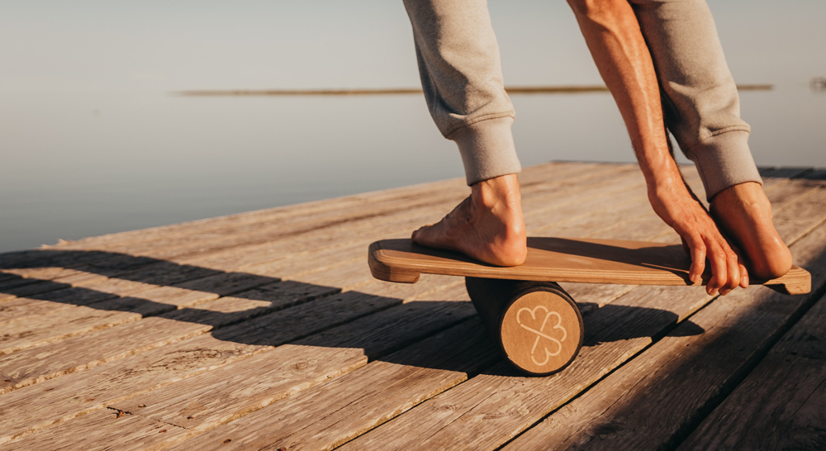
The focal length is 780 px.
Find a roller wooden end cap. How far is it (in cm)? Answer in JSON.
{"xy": [541, 333], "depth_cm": 126.7}
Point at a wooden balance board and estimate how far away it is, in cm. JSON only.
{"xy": [537, 293], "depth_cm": 126.2}
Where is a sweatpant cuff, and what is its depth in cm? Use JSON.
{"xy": [724, 162], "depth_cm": 136.0}
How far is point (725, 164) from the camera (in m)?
1.36
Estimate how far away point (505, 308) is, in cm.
125.6
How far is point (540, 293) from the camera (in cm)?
126.4
